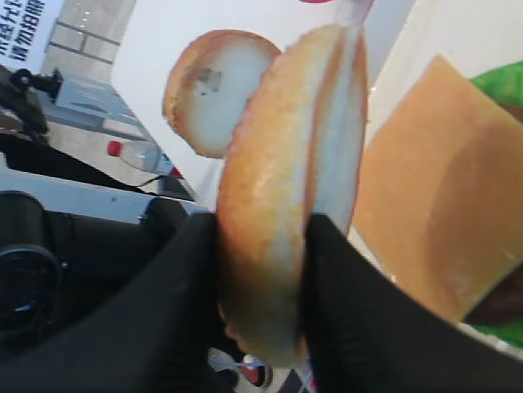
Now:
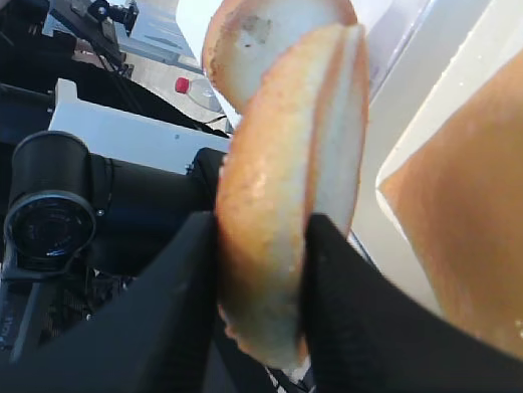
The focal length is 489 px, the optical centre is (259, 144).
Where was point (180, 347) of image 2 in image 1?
on the gripper
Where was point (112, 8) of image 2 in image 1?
[35, 77]
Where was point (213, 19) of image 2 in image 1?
[172, 73]
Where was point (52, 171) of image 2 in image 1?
[14, 228]
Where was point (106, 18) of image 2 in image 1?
[29, 87]
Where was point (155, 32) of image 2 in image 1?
[80, 99]
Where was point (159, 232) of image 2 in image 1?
[120, 279]
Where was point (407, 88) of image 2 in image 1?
hidden
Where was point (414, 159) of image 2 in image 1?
hidden
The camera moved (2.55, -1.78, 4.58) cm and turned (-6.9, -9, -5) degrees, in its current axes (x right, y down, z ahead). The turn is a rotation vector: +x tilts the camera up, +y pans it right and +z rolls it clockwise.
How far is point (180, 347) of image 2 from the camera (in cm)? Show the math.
Match in image 1: it moves with the camera, so can't triangulate
Estimated depth ≈ 7.3 cm
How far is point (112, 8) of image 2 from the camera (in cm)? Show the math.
Match in image 1: (35, 77)
Lens distortion: small
Corrected for the turn = (35, 77) rotated by (6.9, 9, 5) degrees = (127, 6)
Disparity in x = 127 − 112 = 15 px
Pixels from centre = 127 − 259 = -132 px
Depth = (focal length × move right − pixels from centre × move ahead) ÷ disparity = (489 × 2.55 − (-132) × 4.58) ÷ 15 = (1246.95 − (-604.56)) ÷ 15 = 1851.51 ÷ 15 = 123.4 cm
